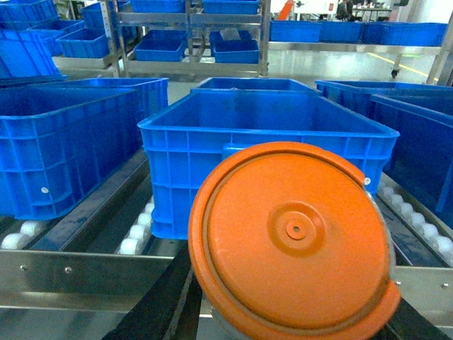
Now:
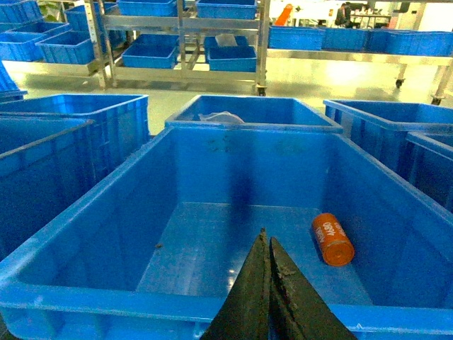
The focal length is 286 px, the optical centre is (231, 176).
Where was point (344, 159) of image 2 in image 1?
[320, 110]
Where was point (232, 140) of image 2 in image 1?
[240, 101]
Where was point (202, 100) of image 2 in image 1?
[213, 80]
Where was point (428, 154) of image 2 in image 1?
[382, 107]
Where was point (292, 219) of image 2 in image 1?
hidden
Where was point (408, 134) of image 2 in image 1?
[371, 95]
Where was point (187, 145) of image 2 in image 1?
[207, 105]
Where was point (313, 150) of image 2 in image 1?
[300, 108]
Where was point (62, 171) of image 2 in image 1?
[120, 121]
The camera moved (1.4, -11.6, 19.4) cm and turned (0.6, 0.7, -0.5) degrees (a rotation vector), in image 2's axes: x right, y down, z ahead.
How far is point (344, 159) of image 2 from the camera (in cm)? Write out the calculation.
Match in image 1: (320, 110)
Lens distortion: small
Corrected for the turn = (320, 110) rotated by (-0.6, -0.7, 0.5) degrees = (317, 114)
Parallax in y = 114 - 159 = -45 px
Pixels from centre = 114 - 176 = -62 px
Depth = (focal length × move down - pixels from centre × move ahead) / parallax = (286 × (-11.6) - (-62) × 19.4) / (-45) = (-3317.6 - (-1202.8)) / (-45) = -2114.8 / (-45) = 47.0 cm
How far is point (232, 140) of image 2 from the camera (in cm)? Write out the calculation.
Match in image 1: (240, 101)
Lens distortion: small
Corrected for the turn = (240, 101) rotated by (-0.6, -0.7, 0.5) degrees = (237, 104)
Parallax in y = 104 - 140 = -36 px
Pixels from centre = 104 - 176 = -72 px
Depth = (focal length × move down - pixels from centre × move ahead) / parallax = (286 × (-11.6) - (-72) × 19.4) / (-36) = (-3317.6 - (-1396.8)) / (-36) = -1920.8 / (-36) = 53.4 cm
